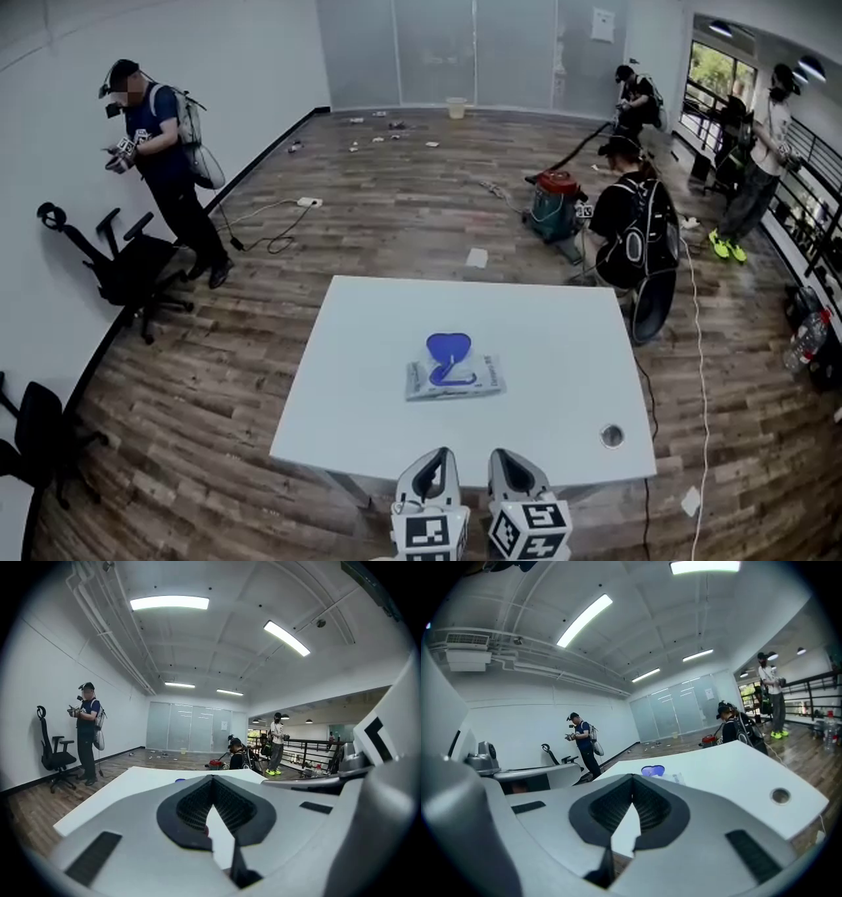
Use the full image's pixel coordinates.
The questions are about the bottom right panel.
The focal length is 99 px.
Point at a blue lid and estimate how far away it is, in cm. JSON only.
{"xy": [653, 772], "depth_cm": 41.1}
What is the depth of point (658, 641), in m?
2.88
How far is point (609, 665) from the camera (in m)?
3.62
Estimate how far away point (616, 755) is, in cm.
368.1
